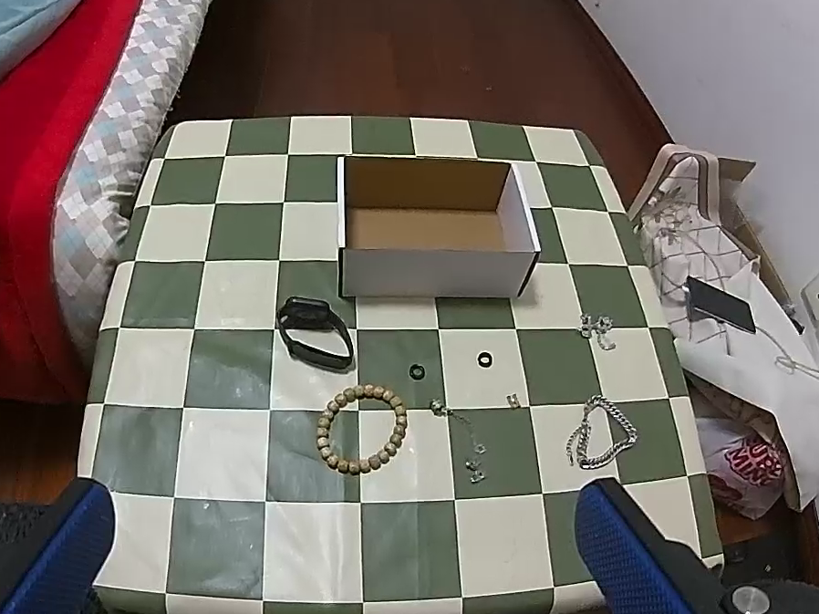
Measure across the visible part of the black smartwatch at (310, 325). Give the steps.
True size ≈ 7.2 cm
Edges: (297, 297), (332, 371)
Size in the image = √((332 - 297)² + (371 - 297)²) = 82 px
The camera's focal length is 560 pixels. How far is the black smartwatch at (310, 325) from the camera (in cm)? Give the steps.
Distance from the camera = focal length · true size / size in the image = 560 · 7.2 / 82 = 49.2 cm
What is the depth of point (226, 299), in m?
0.527
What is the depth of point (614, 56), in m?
1.503
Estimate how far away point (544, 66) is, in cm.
155.1
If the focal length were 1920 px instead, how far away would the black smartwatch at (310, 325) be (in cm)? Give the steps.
Distance from the camera = focal length · true size / size in the image = 1920 · 7.2 / 82 = 168.6 cm
